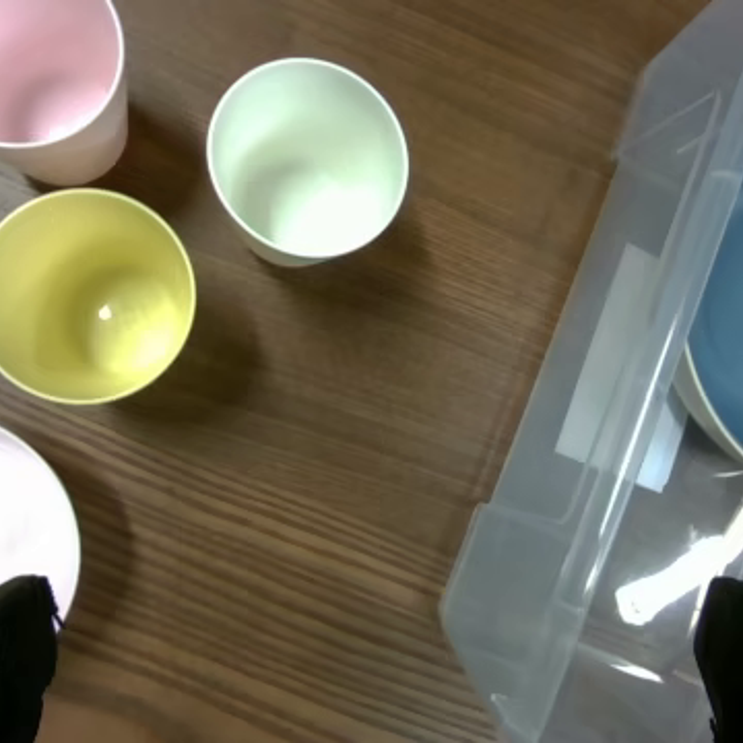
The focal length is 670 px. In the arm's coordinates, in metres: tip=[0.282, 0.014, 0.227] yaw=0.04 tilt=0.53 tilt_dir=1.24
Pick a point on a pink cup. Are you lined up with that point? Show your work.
Pink cup: pixel (5, 62)
Spot straight below the gripper: (276, 458)
Offset right in the picture: about -0.122 m
Offset up in the picture: about 0.177 m
Picture right, in the arm's axes = (cos(yaw), sin(yaw)) = (cos(0.04), sin(0.04)) = (0.999, 0.040)
Picture up, in the arm's axes = (-sin(yaw), cos(yaw)) = (-0.040, 0.999)
Move = offset right * picture right + offset up * picture up = -0.122 * (0.999, 0.040) + 0.177 * (-0.040, 0.999) = (-0.129, 0.172) m
Goal = tip + move = (0.282, 0.014) + (-0.129, 0.172) = (0.153, 0.186) m
Length of the move = sqrt((-0.129)^2 + 0.172^2) = 0.215 m
Lined up (within 0.02 m)? 0.215 >= 0.02, so no
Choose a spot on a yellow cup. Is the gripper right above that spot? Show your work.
Yellow cup: pixel (83, 285)
Spot straight below the gripper: (276, 458)
Offset right in the picture: about -0.090 m
Offset up in the picture: about 0.082 m
Picture right, in the arm's axes = (cos(yaw), sin(yaw)) = (cos(0.04), sin(0.04)) = (0.999, 0.040)
Picture up, in the arm's axes = (-sin(yaw), cos(yaw)) = (-0.040, 0.999)
Move = offset right * picture right + offset up * picture up = -0.090 * (0.999, 0.040) + 0.082 * (-0.040, 0.999) = (-0.093, 0.078) m
Goal = tip + move = (0.282, 0.014) + (-0.093, 0.078) = (0.189, 0.092) m
Length of the move = sqrt((-0.093)^2 + 0.078^2) = 0.121 m
Lined up (within 0.02 m)? 0.121 >= 0.02, so no
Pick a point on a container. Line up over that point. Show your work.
Container: pixel (593, 556)
Spot straight below the gripper: (276, 458)
Offset right in the picture: about 0.100 m
Offset up in the picture: about -0.023 m
Picture right, in the arm's axes = (cos(yaw), sin(yaw)) = (cos(0.04), sin(0.04)) = (0.999, 0.040)
Picture up, in the arm's axes = (-sin(yaw), cos(yaw)) = (-0.040, 0.999)
Move = offset right * picture right + offset up * picture up = 0.100 * (0.999, 0.040) + (-0.023) * (-0.040, 0.999) = (0.101, -0.019) m
Goal = tip + move = (0.282, 0.014) + (0.101, -0.019) = (0.383, -0.005) m
Length of the move = sqrt(0.101^2 + (-0.019)^2) = 0.103 m
Lined up to begin with (within 0.02 m)? 0.103 >= 0.02, so no
